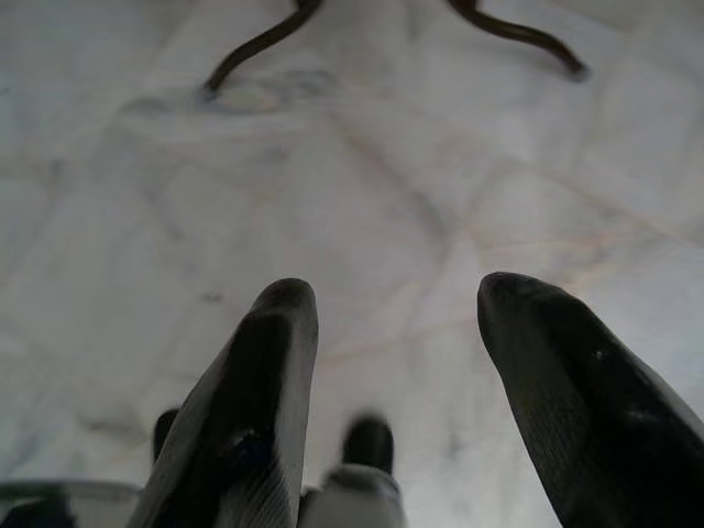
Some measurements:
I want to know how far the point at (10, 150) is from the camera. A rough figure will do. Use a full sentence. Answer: The picture puts the point at (10, 150) at a depth of 82 cm.
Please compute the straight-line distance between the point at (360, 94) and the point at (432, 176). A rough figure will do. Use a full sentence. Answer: The distance of the point at (360, 94) from the point at (432, 176) is about 21 cm.
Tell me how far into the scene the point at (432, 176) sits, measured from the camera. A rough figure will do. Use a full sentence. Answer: The point at (432, 176) appears at a camera distance of 75 cm.
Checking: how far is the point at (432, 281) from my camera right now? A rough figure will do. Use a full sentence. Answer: Measured from the camera, the point at (432, 281) is 67 cm away.
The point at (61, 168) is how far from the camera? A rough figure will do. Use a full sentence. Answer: The point at (61, 168) has a depth from the camera of 81 cm.
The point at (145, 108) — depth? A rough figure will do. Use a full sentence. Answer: From the viewpoint of this photo, the point at (145, 108) is 82 cm away.
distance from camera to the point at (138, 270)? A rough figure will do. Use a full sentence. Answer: The depth of the point at (138, 270) is 77 cm.
